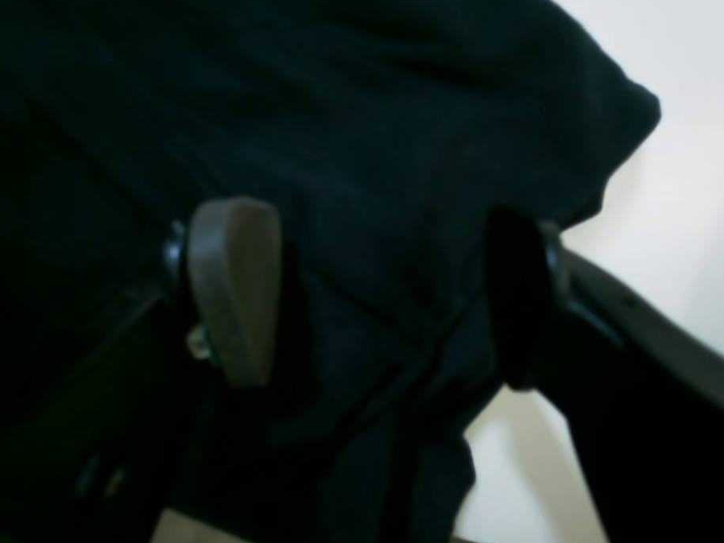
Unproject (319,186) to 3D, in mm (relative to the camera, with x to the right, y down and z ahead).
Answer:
(-13, -26, 133)

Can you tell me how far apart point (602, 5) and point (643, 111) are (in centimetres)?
4.9

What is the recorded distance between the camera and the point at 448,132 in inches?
5.42

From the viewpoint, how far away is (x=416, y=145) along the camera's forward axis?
0.136 meters

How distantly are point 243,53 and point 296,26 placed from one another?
1.8 centimetres

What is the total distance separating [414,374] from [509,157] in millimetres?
77

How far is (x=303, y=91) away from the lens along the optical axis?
0.135 meters

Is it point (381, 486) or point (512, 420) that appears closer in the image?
point (381, 486)

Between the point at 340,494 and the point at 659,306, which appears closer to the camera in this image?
the point at 340,494

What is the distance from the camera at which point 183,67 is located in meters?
0.131

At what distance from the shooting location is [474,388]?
139 mm

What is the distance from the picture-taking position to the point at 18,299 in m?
0.125

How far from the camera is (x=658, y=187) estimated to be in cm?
17.3

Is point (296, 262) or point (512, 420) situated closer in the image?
point (296, 262)

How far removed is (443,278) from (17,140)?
0.421 ft

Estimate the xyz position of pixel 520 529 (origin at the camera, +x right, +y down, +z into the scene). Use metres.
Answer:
(0.067, 0.109, 0.181)

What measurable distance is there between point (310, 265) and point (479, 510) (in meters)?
0.126

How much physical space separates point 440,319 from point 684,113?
0.138m

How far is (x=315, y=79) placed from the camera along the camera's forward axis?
135mm

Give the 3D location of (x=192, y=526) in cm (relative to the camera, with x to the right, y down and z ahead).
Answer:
(-5.1, 7.7, 13.3)

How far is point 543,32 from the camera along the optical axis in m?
0.137
